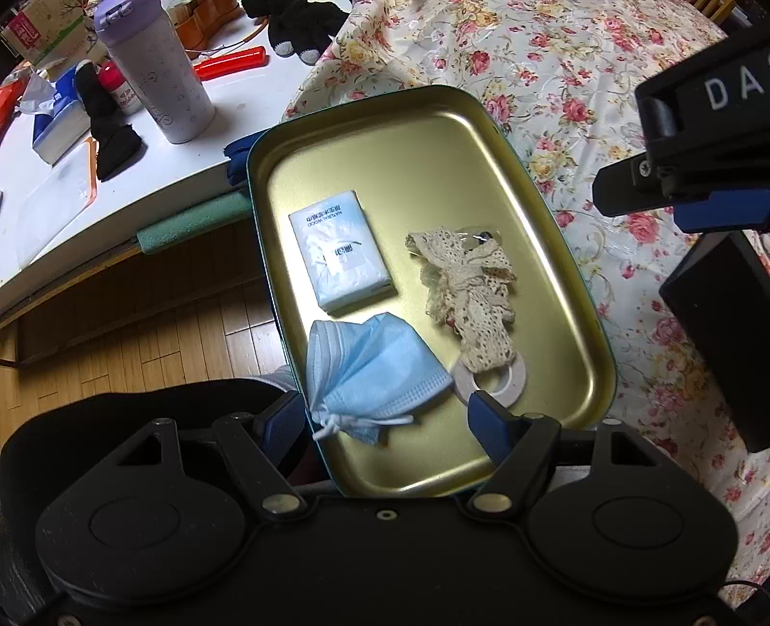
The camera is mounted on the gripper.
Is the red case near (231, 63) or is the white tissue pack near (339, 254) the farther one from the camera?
The red case

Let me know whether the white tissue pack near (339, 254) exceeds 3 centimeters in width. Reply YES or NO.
YES

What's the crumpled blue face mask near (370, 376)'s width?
8.1 centimeters

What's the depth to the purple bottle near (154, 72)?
20.3 centimeters

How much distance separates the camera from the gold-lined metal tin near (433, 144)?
27.8 centimeters

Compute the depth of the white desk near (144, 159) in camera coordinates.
29.3 centimeters

